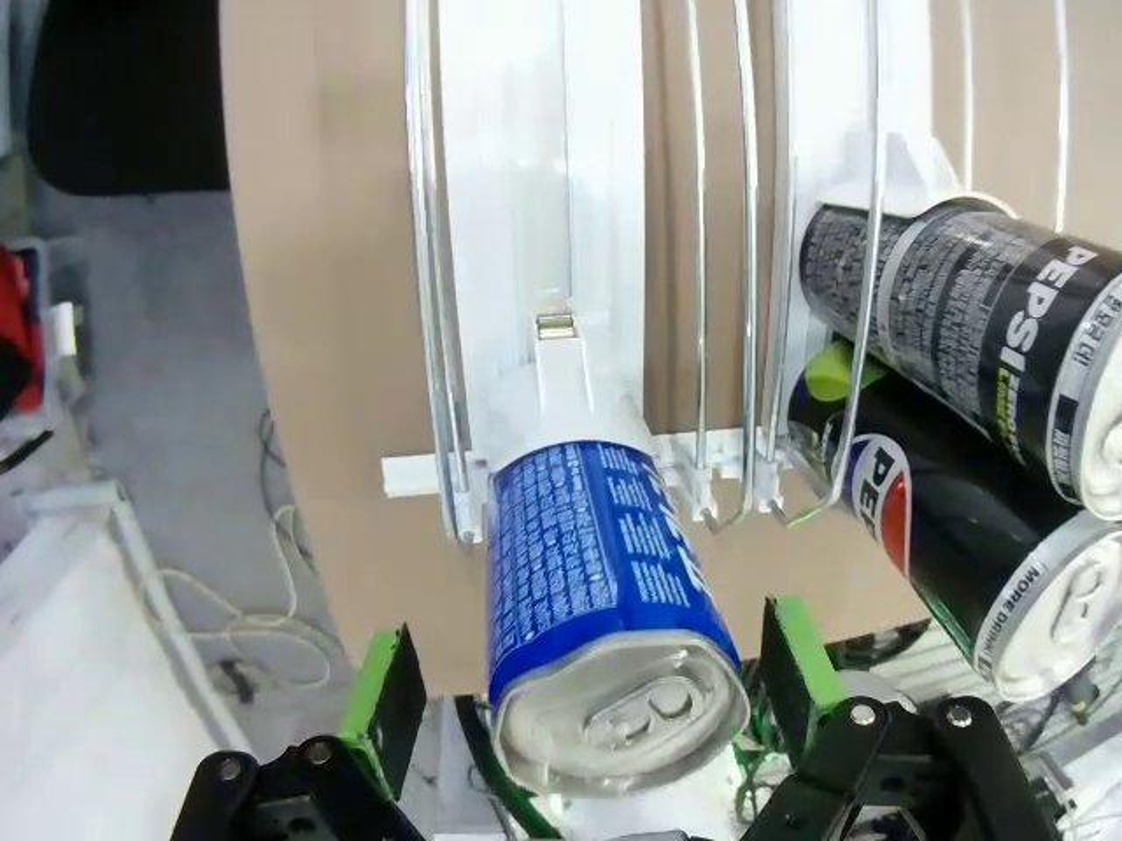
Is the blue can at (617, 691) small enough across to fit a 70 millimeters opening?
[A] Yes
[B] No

[A]

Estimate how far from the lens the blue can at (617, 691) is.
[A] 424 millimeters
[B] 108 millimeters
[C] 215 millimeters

[B]

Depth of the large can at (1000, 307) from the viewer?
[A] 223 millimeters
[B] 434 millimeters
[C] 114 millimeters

[C]

